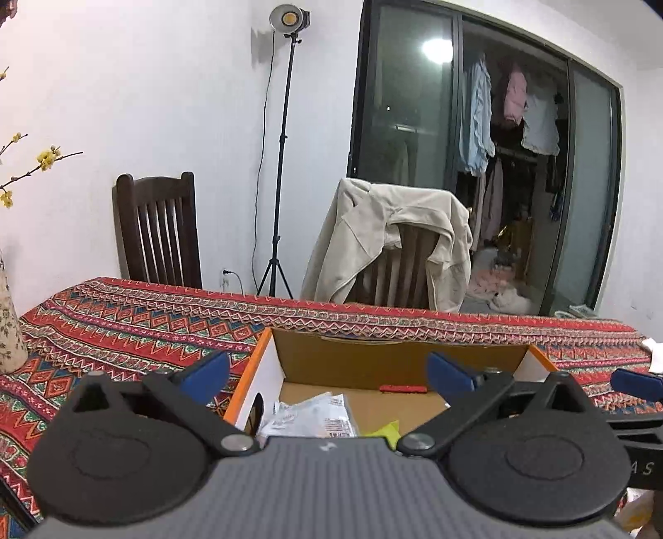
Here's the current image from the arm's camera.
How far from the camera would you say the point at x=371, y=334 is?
47.8 centimetres, roughly.

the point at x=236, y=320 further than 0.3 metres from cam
yes

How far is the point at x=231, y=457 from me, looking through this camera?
About 5.4 centimetres from the camera.

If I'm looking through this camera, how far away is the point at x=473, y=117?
Close to 207.1 centimetres.

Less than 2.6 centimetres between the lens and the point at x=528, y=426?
no

